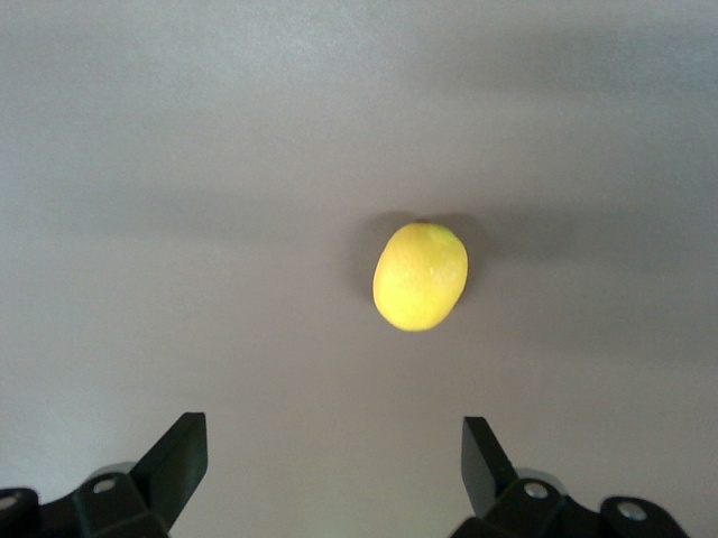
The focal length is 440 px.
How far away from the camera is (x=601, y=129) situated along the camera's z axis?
11.12 inches

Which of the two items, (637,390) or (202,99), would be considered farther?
(637,390)

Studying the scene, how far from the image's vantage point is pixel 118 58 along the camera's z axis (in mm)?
304

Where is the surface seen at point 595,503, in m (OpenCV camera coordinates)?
(0.237, 0.235, 0.439)

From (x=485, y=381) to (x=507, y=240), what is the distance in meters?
0.14

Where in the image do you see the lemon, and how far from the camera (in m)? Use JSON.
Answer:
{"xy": [420, 275], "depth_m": 0.284}

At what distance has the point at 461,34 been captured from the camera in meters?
0.27

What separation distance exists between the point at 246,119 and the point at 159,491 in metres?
0.26

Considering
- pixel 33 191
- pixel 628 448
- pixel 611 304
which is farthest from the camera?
pixel 628 448

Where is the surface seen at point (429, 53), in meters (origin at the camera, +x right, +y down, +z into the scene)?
(0.043, -0.141, 0.276)

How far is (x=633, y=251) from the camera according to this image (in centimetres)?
31.6

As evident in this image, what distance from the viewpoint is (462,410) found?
40.8 centimetres

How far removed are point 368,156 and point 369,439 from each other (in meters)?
0.28

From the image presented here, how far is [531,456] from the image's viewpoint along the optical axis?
422mm

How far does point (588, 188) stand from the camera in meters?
0.30

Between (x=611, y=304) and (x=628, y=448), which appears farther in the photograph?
(x=628, y=448)

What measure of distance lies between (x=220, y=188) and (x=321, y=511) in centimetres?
39.0

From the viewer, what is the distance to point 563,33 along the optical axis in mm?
261
